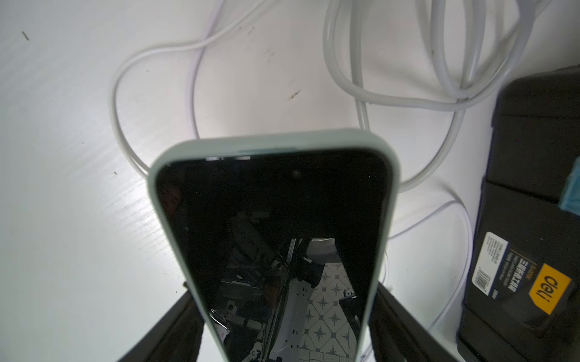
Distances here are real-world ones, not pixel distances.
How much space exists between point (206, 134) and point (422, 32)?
0.18 metres

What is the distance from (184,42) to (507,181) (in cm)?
31.2

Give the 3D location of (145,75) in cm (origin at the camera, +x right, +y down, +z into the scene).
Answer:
(-9.0, -6.1, 12.9)

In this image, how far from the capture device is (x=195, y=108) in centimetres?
14.0

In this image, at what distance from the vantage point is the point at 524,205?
195mm

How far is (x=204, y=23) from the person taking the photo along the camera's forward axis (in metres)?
0.13

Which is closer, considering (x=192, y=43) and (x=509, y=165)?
(x=192, y=43)

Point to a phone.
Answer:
[275, 203]

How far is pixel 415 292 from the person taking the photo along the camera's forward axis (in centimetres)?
25.1

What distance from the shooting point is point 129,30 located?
0.12m

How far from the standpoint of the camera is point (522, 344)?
0.22m

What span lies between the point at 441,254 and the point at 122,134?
1.101ft

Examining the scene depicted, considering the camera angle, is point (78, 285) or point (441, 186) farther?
point (441, 186)

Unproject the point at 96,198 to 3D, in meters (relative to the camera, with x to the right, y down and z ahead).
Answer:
(-0.134, 0.014, 0.142)

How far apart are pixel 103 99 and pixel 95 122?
1.5 centimetres

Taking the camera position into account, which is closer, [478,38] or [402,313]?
[402,313]

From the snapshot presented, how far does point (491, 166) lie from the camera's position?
0.720ft

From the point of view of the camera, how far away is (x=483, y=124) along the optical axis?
0.684ft
